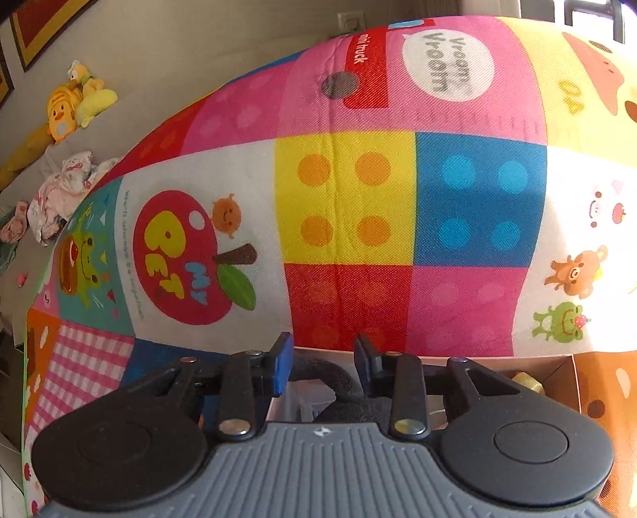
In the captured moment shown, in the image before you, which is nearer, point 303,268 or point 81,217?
point 303,268

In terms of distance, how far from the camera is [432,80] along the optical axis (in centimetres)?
16.8

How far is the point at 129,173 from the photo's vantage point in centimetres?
26.1

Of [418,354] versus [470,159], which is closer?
[470,159]

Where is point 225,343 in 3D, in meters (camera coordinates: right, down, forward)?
(-0.094, 0.073, 0.272)

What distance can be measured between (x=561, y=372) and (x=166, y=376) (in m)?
0.217

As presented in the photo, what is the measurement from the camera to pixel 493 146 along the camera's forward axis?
16.6 centimetres

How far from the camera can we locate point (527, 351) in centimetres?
21.2

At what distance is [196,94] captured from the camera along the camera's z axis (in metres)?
0.691

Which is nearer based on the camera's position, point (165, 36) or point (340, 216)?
point (340, 216)

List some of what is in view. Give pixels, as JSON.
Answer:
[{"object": "plush", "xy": [350, 398]}]

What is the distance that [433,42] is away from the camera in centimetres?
17.0

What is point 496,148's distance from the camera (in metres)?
0.166

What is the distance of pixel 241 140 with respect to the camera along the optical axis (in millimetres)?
212

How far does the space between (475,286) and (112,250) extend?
0.361m

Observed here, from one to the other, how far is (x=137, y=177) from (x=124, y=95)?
100.8 cm

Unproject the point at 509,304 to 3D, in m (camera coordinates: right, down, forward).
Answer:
(0.159, 0.031, 0.215)

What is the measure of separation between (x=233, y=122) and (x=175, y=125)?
9.2cm
